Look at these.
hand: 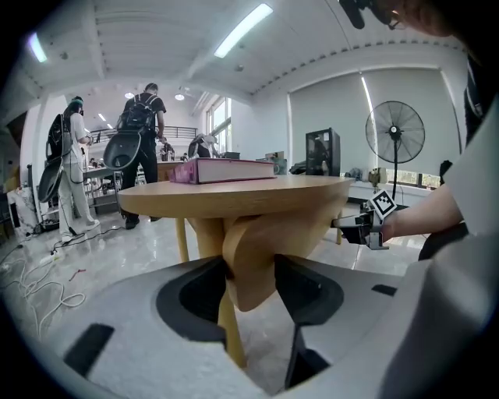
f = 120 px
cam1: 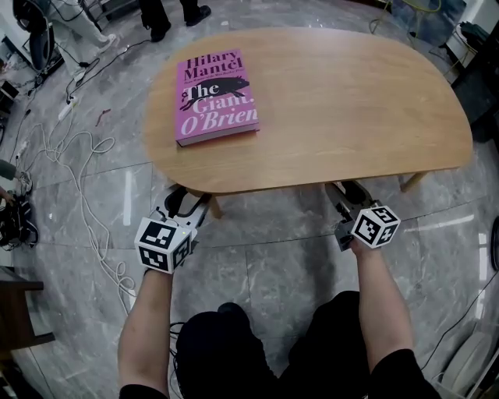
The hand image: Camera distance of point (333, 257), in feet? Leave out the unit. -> 1.9
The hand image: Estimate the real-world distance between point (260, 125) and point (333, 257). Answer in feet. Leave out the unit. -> 11.3
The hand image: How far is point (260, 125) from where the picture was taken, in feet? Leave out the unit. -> 10.0
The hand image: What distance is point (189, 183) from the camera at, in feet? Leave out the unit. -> 0.5
